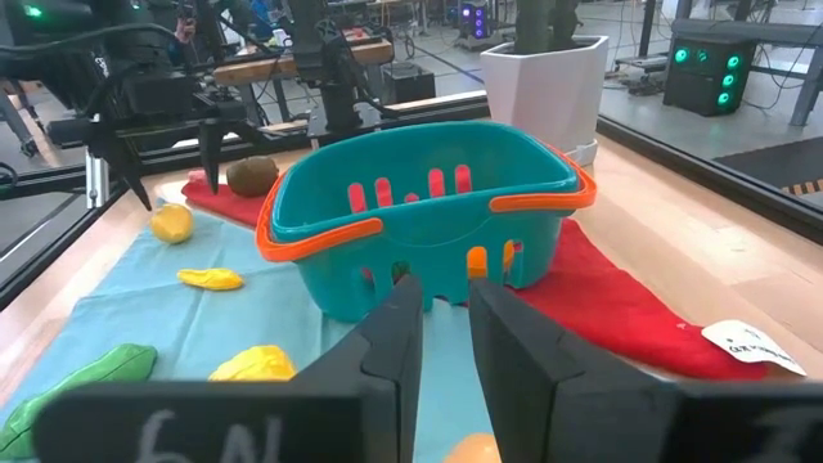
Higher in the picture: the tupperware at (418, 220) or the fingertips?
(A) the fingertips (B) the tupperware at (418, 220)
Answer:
(B) the tupperware at (418, 220)
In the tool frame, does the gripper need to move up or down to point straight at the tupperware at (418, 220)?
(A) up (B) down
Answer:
(B) down
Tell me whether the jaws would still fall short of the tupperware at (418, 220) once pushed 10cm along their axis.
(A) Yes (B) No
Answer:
(A) Yes
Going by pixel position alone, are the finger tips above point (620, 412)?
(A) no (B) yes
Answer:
(B) yes
